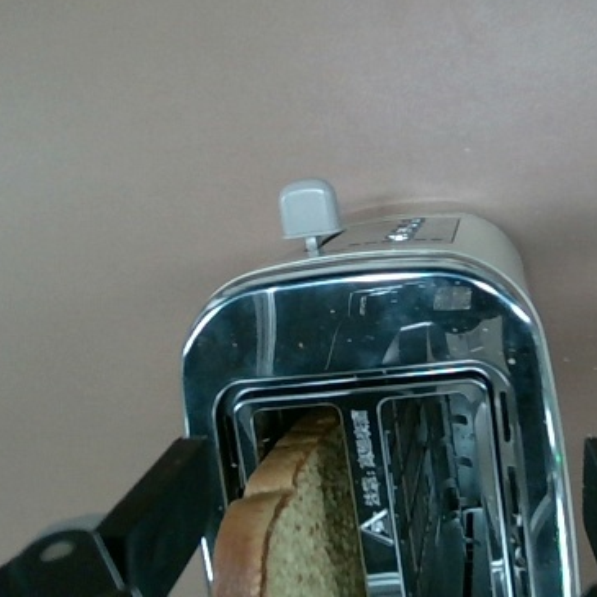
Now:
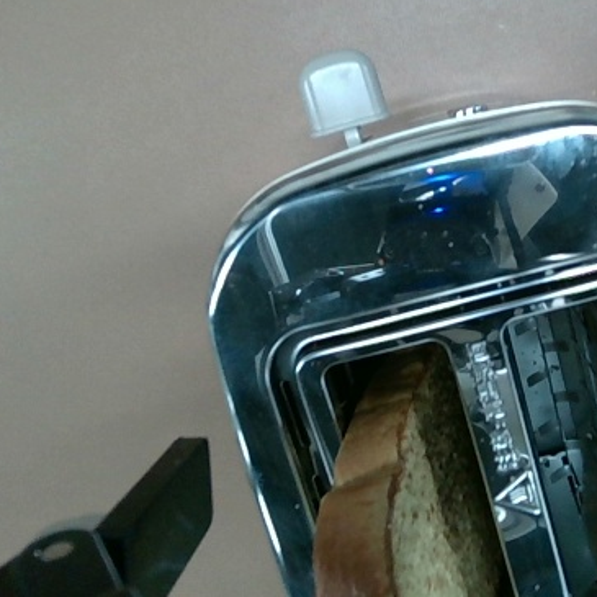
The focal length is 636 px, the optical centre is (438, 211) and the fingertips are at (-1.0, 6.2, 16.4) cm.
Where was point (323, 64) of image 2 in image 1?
[297, 187]
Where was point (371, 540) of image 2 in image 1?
[255, 536]
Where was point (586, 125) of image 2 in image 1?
[452, 272]
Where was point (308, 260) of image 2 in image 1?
[253, 336]
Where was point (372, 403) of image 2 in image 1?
[288, 441]
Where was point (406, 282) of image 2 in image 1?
[316, 361]
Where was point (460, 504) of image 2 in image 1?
[349, 530]
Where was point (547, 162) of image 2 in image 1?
[421, 294]
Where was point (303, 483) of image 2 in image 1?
[227, 491]
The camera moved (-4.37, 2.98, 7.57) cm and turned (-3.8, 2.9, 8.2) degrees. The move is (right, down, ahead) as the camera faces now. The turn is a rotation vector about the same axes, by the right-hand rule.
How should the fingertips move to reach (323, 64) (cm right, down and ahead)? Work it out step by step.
Match in image 1: (297, 187)
Lens distortion: small
Without the rotation = (297, 187) rotated by (3.8, -2.9, -8.2) degrees = (257, 167)
Disparity in y = 167 - 64 = 103 px
Pixels from centre = 167 - 211 = -44 px
Depth = (focal length * move down - pixels from centre * move ahead) / disparity = (636 * 2.98 - (-44) * 7.57) / 103 = (1895.28 - (-333.08)) / 103 = 2228.36 / 103 = 21.6 cm
Right of the camera = (x - centre x) * depth / focal length = (323 - 438) * 21.6 / 636 = -3.9 cm
Down from the camera = (y - centre y) * depth / focal length = (64 - 211) * 21.6 / 636 = -5.0 cm
From the fingertips = (right, down, depth) - fingertips = (-3.9, -5.0, 21.6) - (-1.0, 6.2, 16.4) = (-2.9, -11.2, 5.2) cm
Would closing now pinch that exact spot? no
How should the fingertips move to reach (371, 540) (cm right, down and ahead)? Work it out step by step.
Match in image 1: (255, 536)
Lens distortion: small
Without the rotation = (255, 536) rotated by (3.8, -2.9, -8.2) degrees = (271, 513)
Disparity in x = 271 - 371 = -100 px
Pixels from centre = 271 - 438 = -167 px
Depth = (focal length * move right - pixels from centre * move ahead) / disparity = (636 * (-4.37) - (-167) * 7.57) / (-100) = (-2779.32 - (-1264.19)) / (-100) = -1515.13 / (-100) = 15.2 cm
Right of the camera = (x - centre x) * depth / focal length = (371 - 438) * 15.2 / 636 = -1.6 cm
Down from the camera = (y - centre y) * depth / focal length = (540 - 211) * 15.2 / 636 = 7.9 cm
From the fingertips = (right, down, depth) - fingertips = (-1.6, 7.9, 15.2) - (-1.0, 6.2, 16.4) = (-0.6, 1.7, -1.2) cm
Would closing now pinch that exact spot? maybe
